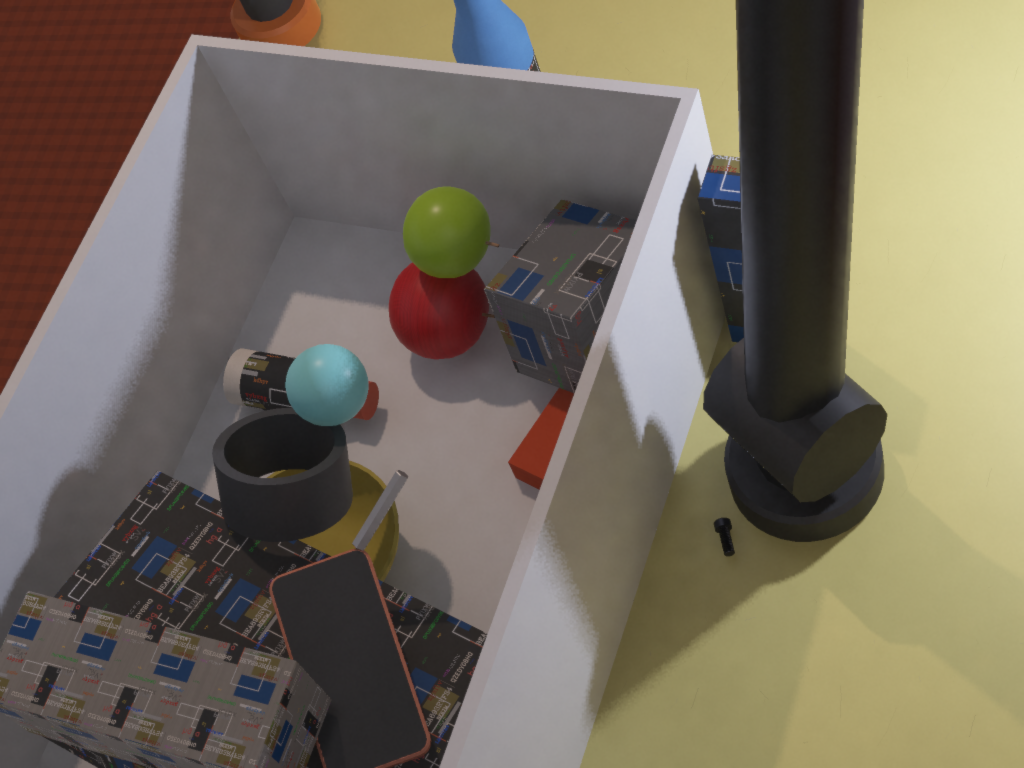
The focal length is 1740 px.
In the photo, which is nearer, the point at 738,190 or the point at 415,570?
the point at 738,190

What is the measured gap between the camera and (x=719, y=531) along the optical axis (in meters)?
1.235

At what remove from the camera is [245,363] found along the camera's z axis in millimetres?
1362

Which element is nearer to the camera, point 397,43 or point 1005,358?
point 1005,358

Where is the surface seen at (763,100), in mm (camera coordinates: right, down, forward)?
(132, -148, 913)

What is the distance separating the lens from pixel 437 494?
51.65 inches

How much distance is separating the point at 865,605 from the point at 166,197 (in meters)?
0.589

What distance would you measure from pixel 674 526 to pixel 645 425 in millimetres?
103

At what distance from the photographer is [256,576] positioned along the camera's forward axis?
1.186m

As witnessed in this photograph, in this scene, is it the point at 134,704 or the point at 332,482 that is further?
the point at 332,482

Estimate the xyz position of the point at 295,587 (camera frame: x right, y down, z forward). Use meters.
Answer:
(-0.141, 0.133, 1.138)

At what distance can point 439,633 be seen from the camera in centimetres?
115.8

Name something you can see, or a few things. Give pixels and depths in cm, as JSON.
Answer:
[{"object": "box", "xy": [559, 291], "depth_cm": 123.8}]

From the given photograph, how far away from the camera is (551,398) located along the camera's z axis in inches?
52.45

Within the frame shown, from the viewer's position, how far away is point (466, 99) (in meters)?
1.256

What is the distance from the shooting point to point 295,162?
141.1 centimetres

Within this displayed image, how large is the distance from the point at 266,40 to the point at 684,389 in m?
0.560

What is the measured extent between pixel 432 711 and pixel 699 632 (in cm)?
20.3
